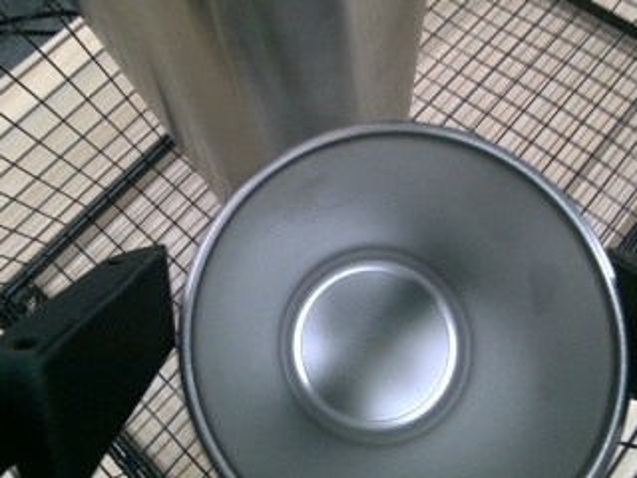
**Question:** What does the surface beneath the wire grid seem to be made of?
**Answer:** It looks like light-coloured wood, or something with a wood-grain finish.

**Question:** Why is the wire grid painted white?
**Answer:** The wire grid isn't white; it is black.

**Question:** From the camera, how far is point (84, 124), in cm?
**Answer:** About 19.9 centimetres.

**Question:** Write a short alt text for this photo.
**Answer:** A round metal container seen from above, next to another shiny metal object on a black wire grid.

